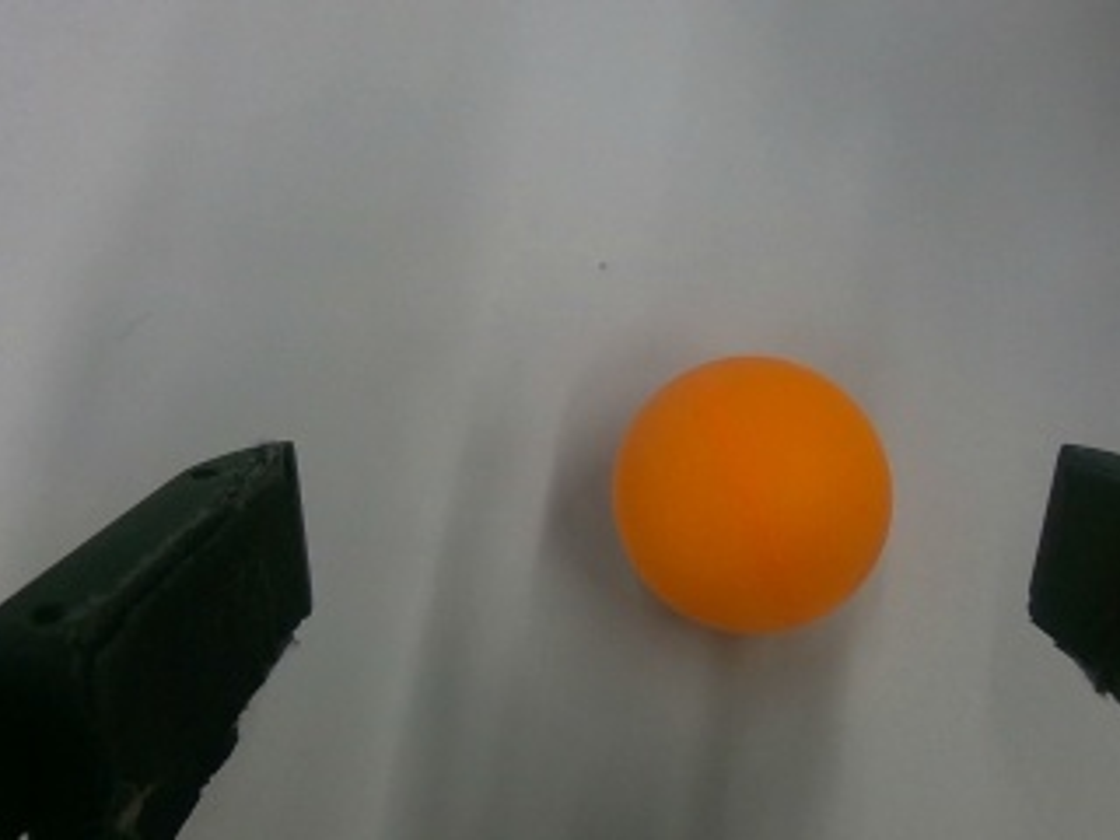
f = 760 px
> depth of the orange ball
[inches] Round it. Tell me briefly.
Close to 4 in.
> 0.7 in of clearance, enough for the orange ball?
no
